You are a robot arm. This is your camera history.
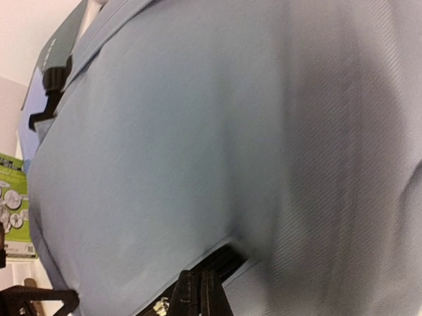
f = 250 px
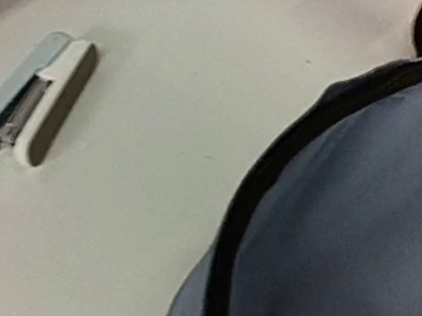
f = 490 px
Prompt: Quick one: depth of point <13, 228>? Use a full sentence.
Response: Relative to the camera, point <13, 228> sits at a depth of 12 in.

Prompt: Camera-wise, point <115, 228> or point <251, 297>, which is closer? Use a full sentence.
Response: For point <115, 228> versus point <251, 297>, closer to the camera is point <251, 297>.

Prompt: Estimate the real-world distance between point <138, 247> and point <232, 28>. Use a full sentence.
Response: Measured point to point, point <138, 247> and point <232, 28> are 8 in apart.

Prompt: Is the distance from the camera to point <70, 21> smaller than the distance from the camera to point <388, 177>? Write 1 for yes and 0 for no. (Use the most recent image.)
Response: 0

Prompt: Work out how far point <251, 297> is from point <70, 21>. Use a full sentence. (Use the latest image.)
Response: Point <251, 297> and point <70, 21> are 11 in apart.

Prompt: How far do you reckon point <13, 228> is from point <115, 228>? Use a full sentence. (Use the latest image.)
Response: Point <13, 228> and point <115, 228> sit about 3 in from each other.

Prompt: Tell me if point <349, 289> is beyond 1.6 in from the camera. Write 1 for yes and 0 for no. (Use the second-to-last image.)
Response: 1

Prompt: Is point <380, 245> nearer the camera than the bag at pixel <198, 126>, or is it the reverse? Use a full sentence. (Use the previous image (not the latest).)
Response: Comparing point <380, 245> and the bag at pixel <198, 126>, the smaller distance from the camera belongs to point <380, 245>.

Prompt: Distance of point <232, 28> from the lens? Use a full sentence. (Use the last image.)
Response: Along the camera's viewing axis, point <232, 28> is 16 in out.

